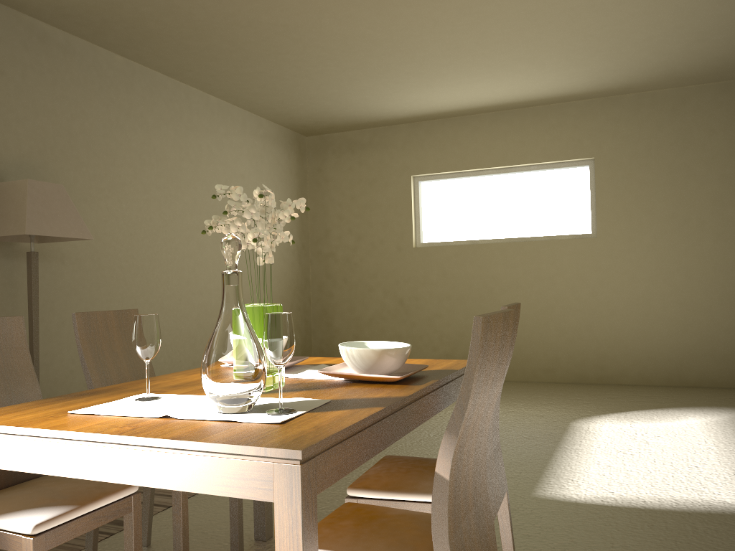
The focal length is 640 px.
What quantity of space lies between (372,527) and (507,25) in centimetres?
413

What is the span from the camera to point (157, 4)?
4.22m

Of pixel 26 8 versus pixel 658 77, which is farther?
pixel 658 77

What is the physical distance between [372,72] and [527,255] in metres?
2.66

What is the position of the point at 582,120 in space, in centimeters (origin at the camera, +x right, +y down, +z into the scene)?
(227, -163, 672)

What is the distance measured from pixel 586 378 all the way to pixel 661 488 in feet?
11.5

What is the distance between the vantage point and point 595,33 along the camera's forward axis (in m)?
4.92

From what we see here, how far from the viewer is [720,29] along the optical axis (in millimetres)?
4906

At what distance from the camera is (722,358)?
6203mm

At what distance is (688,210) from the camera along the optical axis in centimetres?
632

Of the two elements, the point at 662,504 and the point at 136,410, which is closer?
the point at 136,410

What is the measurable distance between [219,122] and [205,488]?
555 centimetres

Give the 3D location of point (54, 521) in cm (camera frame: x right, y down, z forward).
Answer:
(-86, 68, 175)

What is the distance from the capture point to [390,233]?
7549 mm

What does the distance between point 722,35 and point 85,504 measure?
5.47 m

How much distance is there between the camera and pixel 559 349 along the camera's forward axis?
6.80 metres

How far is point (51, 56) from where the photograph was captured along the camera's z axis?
4489 mm

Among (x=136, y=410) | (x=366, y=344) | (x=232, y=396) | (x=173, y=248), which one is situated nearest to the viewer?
(x=232, y=396)

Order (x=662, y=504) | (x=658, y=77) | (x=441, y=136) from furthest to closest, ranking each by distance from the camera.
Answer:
(x=441, y=136) → (x=658, y=77) → (x=662, y=504)

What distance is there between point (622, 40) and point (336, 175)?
371 cm

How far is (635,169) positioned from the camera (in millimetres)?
6515

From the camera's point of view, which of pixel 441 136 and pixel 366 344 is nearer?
pixel 366 344

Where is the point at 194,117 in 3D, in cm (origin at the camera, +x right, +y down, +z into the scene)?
(-161, -148, 595)
